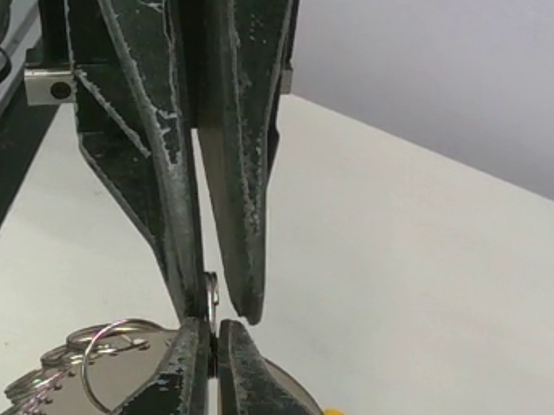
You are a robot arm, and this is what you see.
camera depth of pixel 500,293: 61.0 cm
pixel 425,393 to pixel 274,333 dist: 11.7 cm
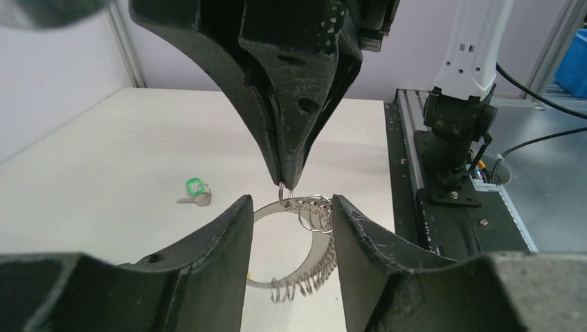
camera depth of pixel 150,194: 46.8 cm
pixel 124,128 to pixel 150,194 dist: 25.1 cm
